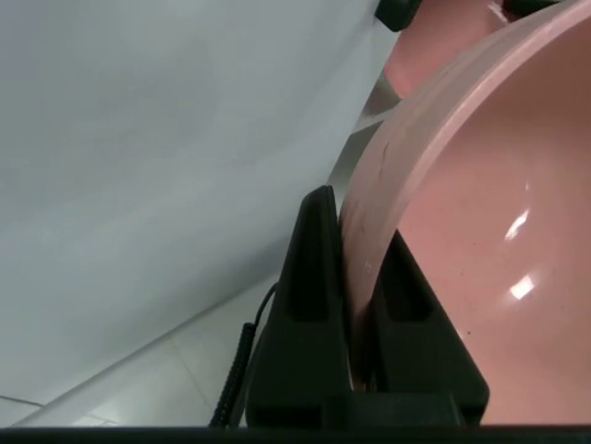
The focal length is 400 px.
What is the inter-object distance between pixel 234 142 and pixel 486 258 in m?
0.19

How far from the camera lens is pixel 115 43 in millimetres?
177

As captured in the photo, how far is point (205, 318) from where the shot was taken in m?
0.71

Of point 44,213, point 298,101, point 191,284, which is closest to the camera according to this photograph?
point 44,213

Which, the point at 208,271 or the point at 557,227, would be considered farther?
the point at 208,271

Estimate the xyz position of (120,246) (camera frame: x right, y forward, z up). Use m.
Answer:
(-0.134, 0.314, -0.018)

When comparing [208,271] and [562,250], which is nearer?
[562,250]

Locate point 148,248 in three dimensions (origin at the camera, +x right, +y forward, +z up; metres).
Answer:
(-0.124, 0.345, -0.022)

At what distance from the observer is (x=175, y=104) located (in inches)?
8.99

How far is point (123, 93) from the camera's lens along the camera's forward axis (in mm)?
201

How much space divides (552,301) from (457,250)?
5.1cm

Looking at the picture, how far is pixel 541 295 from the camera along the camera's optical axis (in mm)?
173

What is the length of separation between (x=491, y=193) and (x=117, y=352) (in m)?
0.50

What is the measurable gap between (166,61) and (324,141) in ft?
0.67

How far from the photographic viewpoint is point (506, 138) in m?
0.15

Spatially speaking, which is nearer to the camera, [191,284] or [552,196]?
[552,196]

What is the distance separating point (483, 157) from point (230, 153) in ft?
0.63

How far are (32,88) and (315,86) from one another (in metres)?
0.18

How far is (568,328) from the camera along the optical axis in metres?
0.17

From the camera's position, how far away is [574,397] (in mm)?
158

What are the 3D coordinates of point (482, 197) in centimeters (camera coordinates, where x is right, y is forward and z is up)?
(7.8, 16.5, 1.0)

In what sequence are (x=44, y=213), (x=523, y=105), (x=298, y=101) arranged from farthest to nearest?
(x=298, y=101) > (x=44, y=213) > (x=523, y=105)

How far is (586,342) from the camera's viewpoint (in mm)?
164
